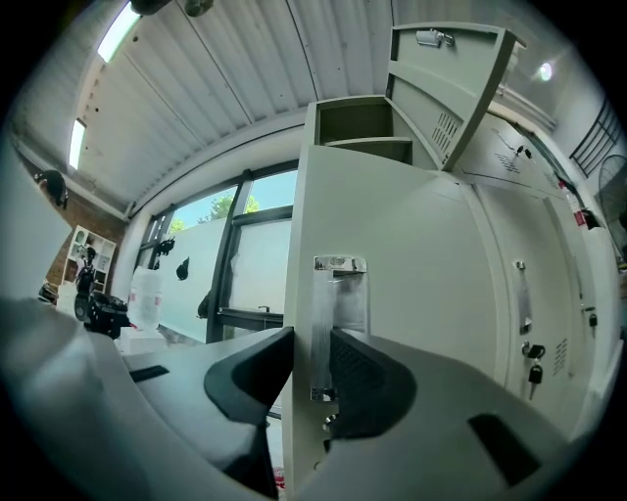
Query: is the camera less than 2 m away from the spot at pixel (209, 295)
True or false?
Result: True.
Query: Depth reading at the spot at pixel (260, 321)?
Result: 0.915 m.
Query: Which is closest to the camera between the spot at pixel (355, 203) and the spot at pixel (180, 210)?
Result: The spot at pixel (355, 203).
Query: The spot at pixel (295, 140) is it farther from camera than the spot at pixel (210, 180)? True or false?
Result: False.
